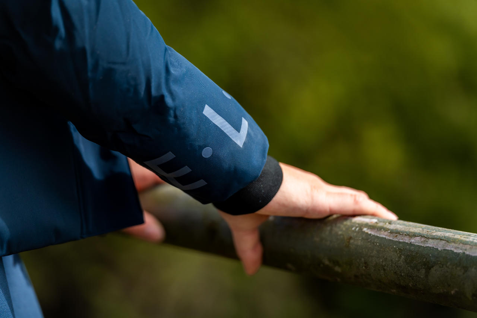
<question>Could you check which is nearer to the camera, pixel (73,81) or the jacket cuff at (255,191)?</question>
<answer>pixel (73,81)</answer>
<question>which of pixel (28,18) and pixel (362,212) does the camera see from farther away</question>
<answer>pixel (362,212)</answer>
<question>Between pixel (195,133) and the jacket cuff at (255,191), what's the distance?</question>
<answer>10.7 centimetres</answer>
